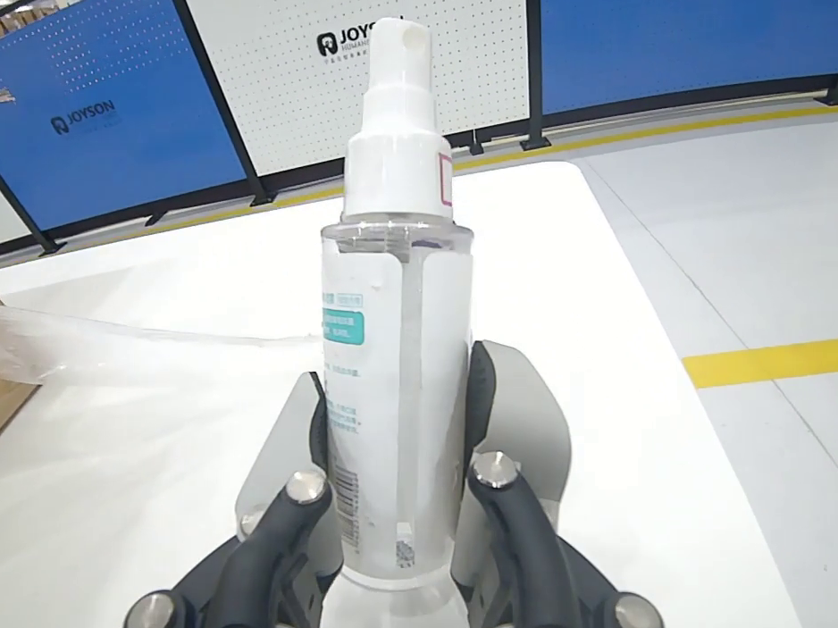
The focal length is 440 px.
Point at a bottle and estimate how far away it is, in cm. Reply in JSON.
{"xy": [397, 257], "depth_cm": 9.3}
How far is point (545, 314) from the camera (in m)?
0.235
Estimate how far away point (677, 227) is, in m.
1.406
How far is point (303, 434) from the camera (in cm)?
10.1
